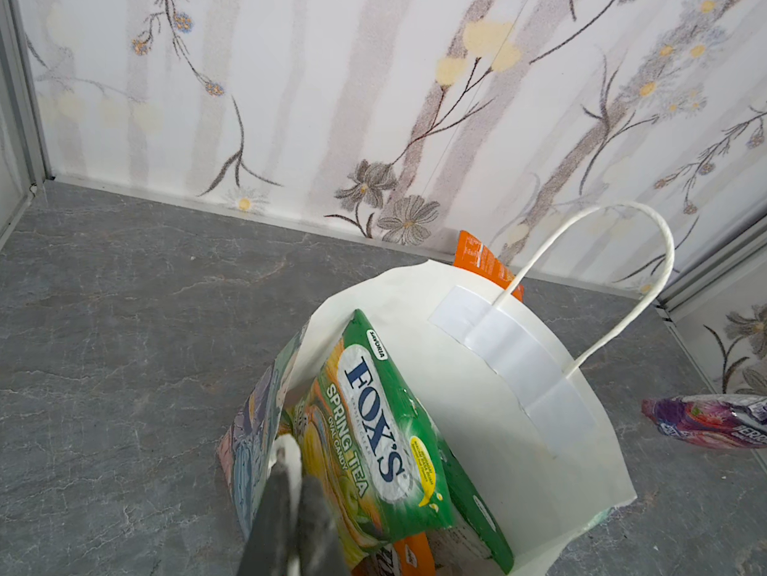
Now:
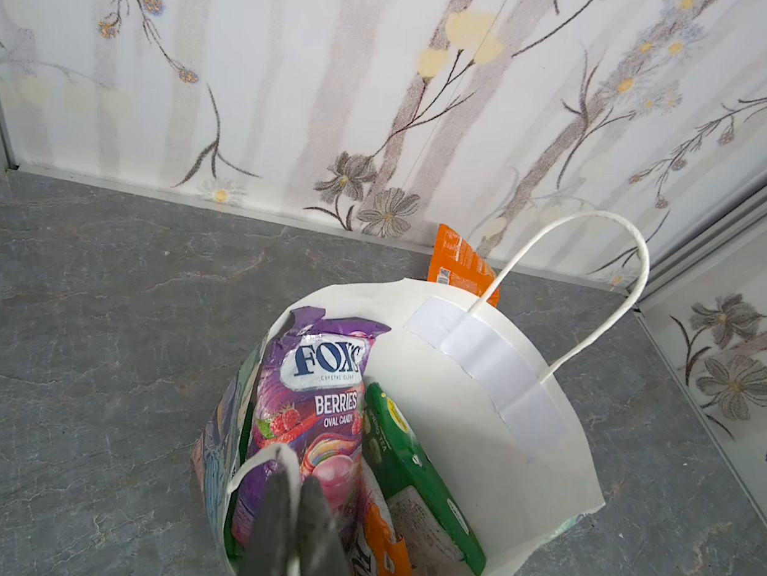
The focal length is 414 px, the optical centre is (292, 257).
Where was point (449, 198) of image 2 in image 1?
[469, 205]
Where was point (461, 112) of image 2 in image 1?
[480, 118]
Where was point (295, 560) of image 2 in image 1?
on the gripper
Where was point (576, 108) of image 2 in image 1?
[597, 113]
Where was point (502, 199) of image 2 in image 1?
[523, 205]
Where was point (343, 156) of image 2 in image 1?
[363, 164]
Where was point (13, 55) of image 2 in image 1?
[53, 72]
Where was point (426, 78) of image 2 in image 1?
[445, 86]
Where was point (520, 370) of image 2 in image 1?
[544, 365]
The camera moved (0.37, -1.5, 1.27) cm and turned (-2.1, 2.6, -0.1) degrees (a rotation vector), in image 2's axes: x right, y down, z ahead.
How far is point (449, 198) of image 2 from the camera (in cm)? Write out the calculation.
Same point in image 1: (469, 205)
Lens distortion: small
With the camera's turn undone = (469, 205) rotated by (2.1, -2.6, 0.1) degrees = (448, 191)
Parallax in y = 191 - 198 = -7 px, too small to triangulate
Estimated depth ≈ 69.2 cm
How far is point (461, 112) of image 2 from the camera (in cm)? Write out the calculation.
Same point in image 1: (480, 118)
Lens distortion: small, but non-square pixels can throw off triangulation
Estimated depth ≈ 58.5 cm
